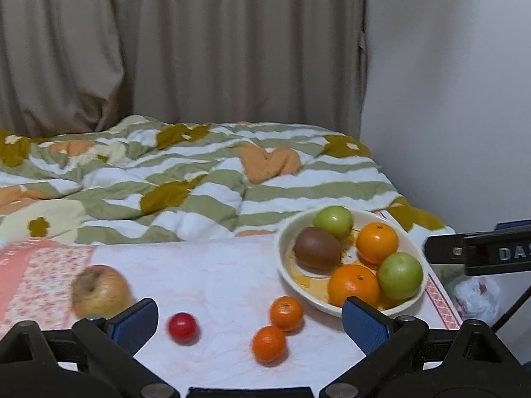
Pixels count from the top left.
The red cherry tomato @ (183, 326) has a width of 3.1cm.
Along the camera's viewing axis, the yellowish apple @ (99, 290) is 28.8cm out.
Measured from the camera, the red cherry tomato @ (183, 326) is 30.1cm away.
